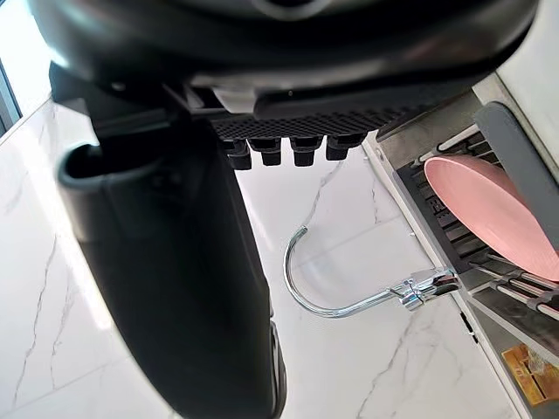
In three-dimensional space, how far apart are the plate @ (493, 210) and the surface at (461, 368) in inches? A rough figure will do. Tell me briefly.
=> ~17 in
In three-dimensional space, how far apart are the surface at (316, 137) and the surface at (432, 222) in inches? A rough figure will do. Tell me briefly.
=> ~17 in
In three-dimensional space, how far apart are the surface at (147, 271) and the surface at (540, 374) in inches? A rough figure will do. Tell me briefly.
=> ~28 in
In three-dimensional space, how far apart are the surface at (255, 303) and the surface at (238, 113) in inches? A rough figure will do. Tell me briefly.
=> ~2 in
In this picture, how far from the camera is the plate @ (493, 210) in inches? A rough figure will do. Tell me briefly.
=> Close to 14 in.
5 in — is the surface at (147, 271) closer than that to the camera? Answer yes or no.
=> Yes
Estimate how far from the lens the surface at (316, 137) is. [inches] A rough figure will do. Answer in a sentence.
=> I'd say 5 in.
